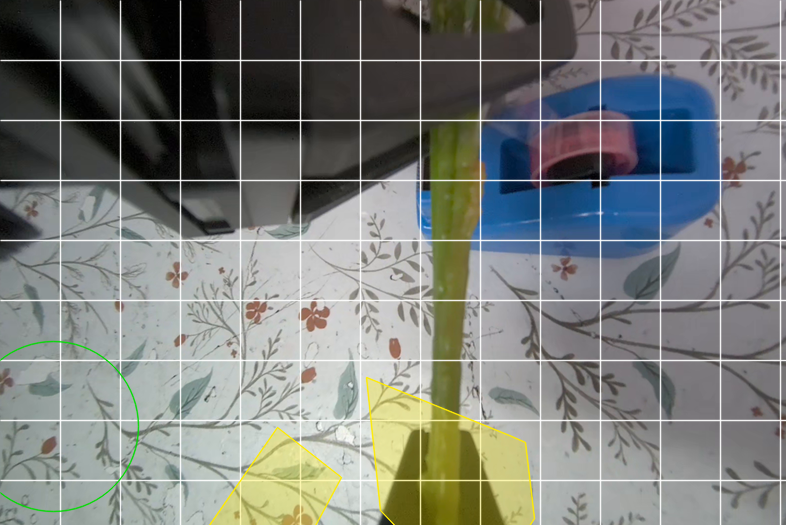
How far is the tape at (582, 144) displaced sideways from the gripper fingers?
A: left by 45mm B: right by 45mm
B

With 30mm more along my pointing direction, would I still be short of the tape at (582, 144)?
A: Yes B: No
A

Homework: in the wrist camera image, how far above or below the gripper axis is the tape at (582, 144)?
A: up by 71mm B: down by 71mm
A

